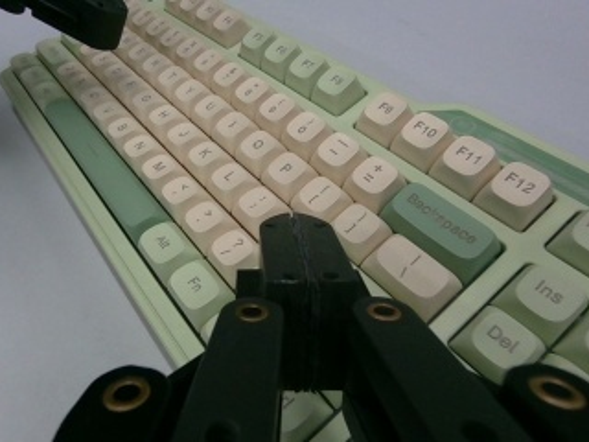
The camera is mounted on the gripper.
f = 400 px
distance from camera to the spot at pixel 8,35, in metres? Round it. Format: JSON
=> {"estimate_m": 0.32}
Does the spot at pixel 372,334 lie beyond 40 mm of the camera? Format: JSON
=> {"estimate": true}
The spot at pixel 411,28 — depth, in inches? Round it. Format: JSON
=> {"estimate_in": 10}
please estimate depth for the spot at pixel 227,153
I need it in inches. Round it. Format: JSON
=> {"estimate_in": 7}
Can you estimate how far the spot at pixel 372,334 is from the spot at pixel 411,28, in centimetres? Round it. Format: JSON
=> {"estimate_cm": 25}
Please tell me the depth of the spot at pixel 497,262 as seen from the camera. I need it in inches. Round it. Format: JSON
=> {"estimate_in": 5}
